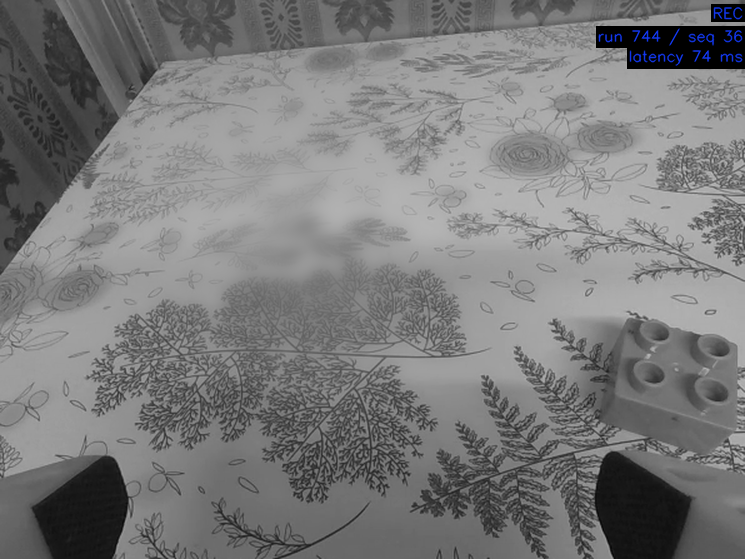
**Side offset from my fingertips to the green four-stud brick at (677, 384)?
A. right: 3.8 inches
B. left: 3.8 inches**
A. right: 3.8 inches

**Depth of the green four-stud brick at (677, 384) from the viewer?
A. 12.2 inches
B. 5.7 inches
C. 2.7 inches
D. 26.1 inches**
B. 5.7 inches

